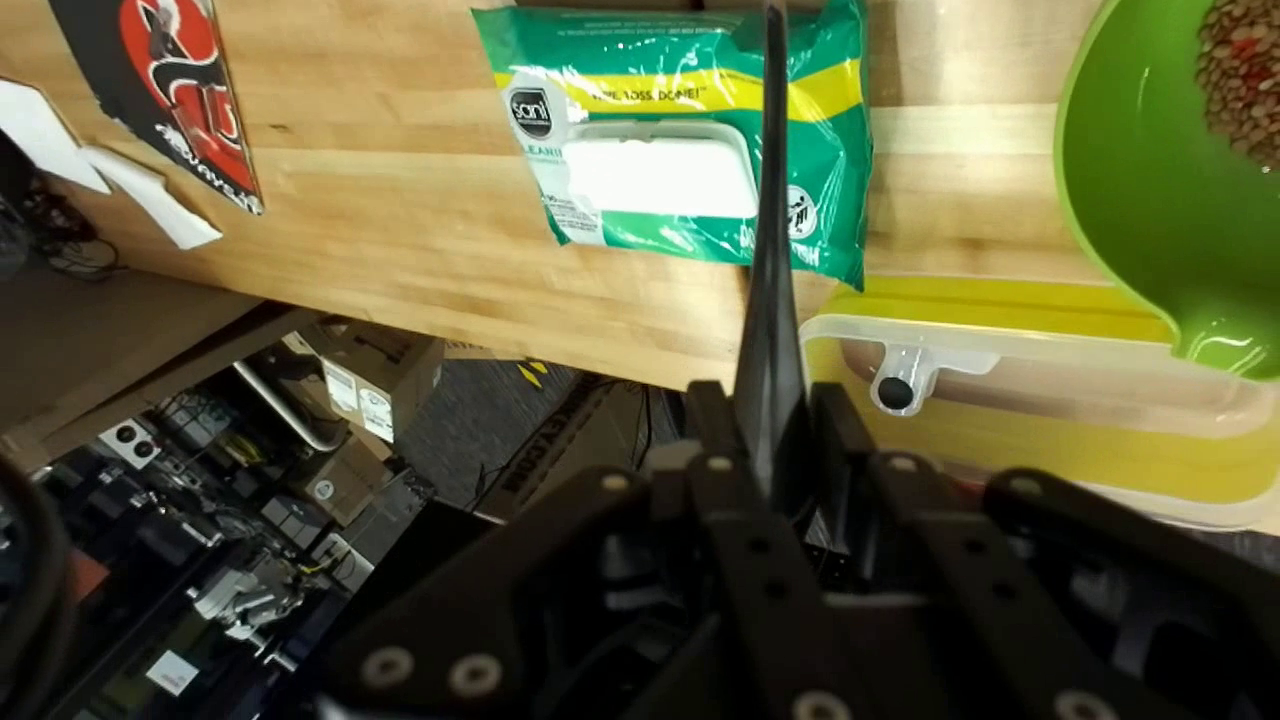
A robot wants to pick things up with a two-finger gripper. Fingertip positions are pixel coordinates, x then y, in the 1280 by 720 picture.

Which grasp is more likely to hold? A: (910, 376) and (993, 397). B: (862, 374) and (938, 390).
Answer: B

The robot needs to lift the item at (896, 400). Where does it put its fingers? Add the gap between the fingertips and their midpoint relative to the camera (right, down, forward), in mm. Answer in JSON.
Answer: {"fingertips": [[840, 368], [963, 401]], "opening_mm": 75, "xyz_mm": [161, 15, 456]}

